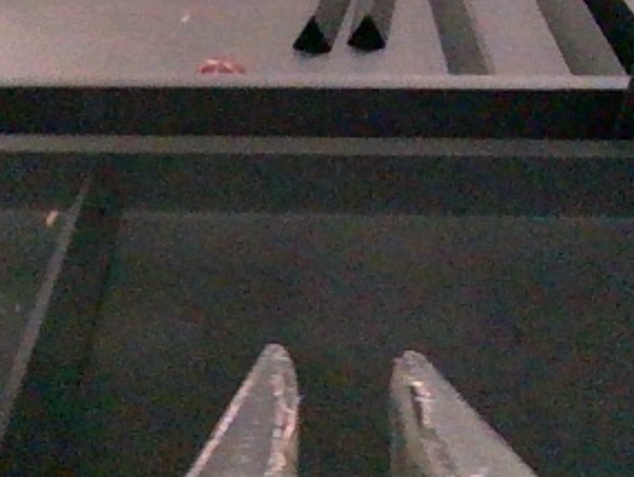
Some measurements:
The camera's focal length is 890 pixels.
> Who is nearer to the camera, pixel (375, 307) or pixel (329, 7)?
Pixel (375, 307) is nearer the lens.
> distance camera pixel (510, 3)
Roughly is fine.
Close to 118 centimeters.
> What's the z-distance of pixel (32, 342) from the camera? Roughly is fine.
Close to 64 centimeters.
